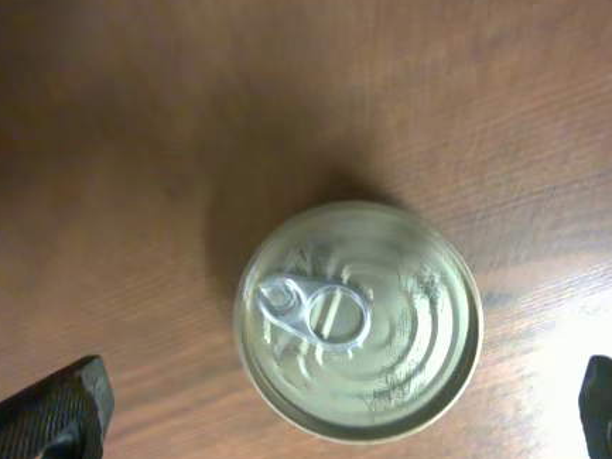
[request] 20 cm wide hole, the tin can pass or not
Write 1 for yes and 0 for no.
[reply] 1
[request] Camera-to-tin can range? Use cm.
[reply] I'd estimate 15 cm.
